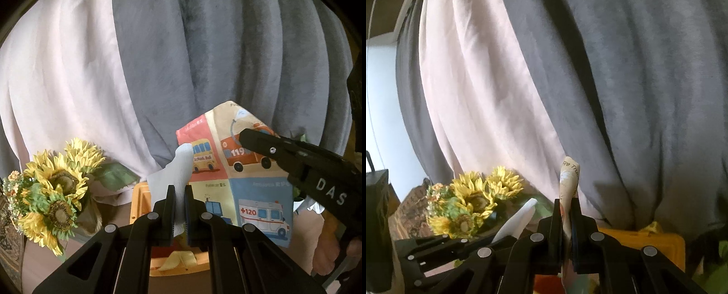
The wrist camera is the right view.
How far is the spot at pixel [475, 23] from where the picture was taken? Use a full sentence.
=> The camera is separated from the spot at pixel [475, 23] by 29.5 cm.
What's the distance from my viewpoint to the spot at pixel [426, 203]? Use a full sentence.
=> Looking through the camera, the spot at pixel [426, 203] is about 74.6 cm away.
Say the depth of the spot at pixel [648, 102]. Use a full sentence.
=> The depth at the spot at pixel [648, 102] is 21.9 cm.
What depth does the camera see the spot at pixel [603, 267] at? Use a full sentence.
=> The spot at pixel [603, 267] is at a depth of 5.7 cm.
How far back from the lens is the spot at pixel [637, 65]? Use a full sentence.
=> The camera sees the spot at pixel [637, 65] at a depth of 20.0 cm.
